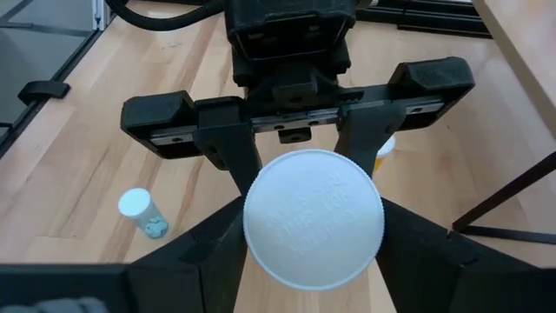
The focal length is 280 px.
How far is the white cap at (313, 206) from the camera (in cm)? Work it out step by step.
Actual size ≈ 4.5 cm
Endpoints: (313, 149), (313, 290)
Size in the image = 290 - 149 = 141 px
Depth = focal length × actual size / size in the image = 280 × 4.5 / 141 = 8.9 cm
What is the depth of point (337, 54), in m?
0.144
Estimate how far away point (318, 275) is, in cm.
8.7
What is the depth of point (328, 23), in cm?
11.8
